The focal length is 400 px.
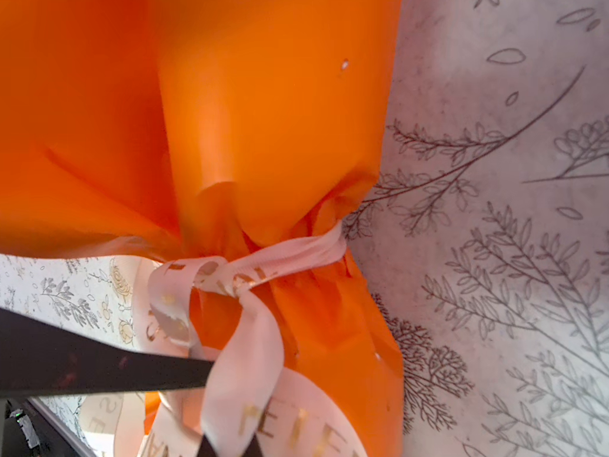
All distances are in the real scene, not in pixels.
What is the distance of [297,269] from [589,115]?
0.087 metres

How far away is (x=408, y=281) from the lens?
15.4 centimetres

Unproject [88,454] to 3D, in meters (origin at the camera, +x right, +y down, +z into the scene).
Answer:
(-0.206, 0.201, 0.351)

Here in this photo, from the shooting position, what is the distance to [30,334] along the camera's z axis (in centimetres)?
7.8

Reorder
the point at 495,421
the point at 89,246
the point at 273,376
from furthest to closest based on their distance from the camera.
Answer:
the point at 495,421 → the point at 89,246 → the point at 273,376

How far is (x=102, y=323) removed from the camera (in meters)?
0.290

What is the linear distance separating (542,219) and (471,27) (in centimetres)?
5.7

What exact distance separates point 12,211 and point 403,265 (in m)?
0.132

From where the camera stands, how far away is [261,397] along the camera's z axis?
9.0cm

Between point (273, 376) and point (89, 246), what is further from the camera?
point (89, 246)

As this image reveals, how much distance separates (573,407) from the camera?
0.136 metres

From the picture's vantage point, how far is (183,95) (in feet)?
0.327

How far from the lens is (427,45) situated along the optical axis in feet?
0.444

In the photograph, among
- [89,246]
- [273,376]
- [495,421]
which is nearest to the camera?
[273,376]

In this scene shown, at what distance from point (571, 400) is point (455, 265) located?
0.047m

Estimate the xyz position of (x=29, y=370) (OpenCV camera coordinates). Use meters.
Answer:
(-0.059, 0.029, 0.076)

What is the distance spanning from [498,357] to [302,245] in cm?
7.2

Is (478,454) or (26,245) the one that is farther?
(478,454)

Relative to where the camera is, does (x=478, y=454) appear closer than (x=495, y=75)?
No

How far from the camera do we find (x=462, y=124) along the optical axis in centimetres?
13.5

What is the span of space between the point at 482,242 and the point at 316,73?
77mm

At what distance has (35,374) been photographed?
0.251 ft

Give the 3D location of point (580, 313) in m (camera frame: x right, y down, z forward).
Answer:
(0.076, 0.022, 0.131)
